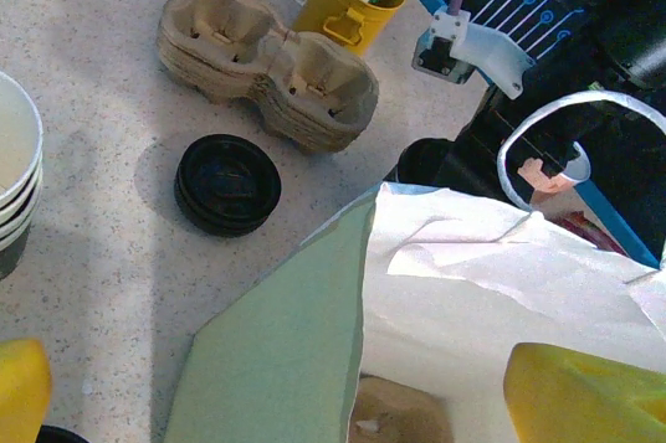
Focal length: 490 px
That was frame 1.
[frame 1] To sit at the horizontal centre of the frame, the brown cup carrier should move right.
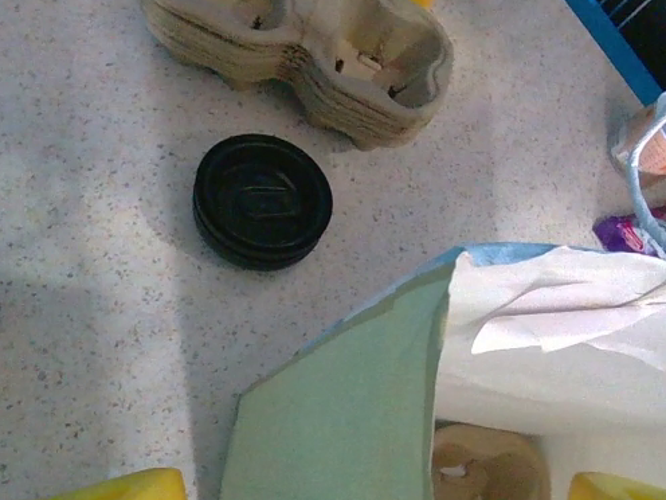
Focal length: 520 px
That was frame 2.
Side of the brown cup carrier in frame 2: right.
